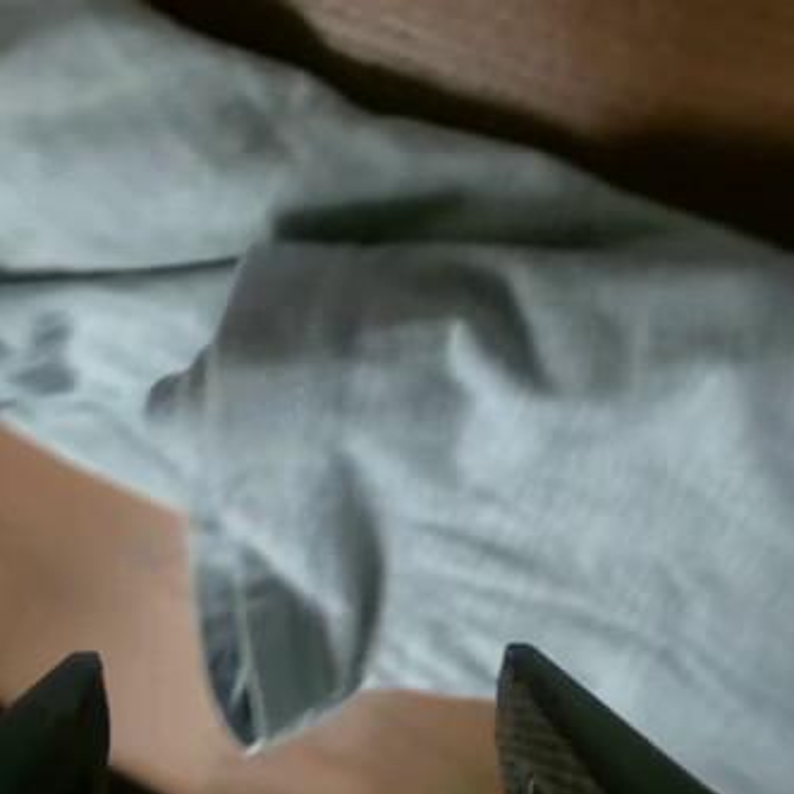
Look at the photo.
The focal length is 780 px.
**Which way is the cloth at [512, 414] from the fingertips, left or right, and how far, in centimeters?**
Right by 3.6 cm

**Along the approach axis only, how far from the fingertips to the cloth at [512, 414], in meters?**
Roughly 0.047 m

